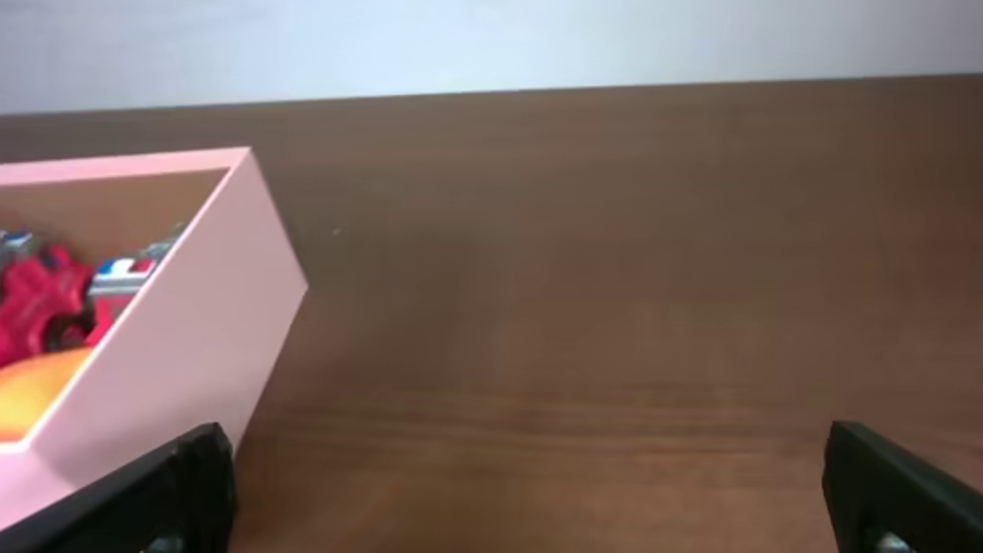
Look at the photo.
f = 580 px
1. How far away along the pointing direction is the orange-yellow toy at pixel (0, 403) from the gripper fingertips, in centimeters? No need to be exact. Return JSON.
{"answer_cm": 12}
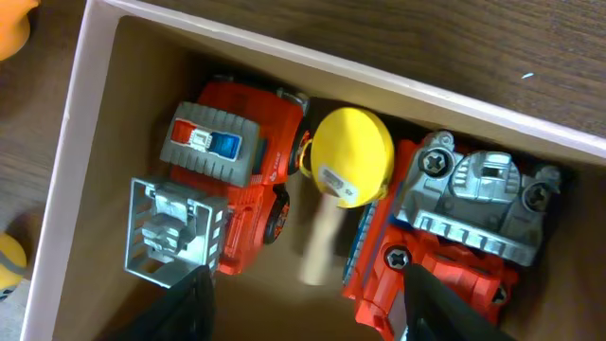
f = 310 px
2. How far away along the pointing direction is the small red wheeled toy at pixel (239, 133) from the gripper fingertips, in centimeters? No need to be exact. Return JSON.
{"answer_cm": 5}
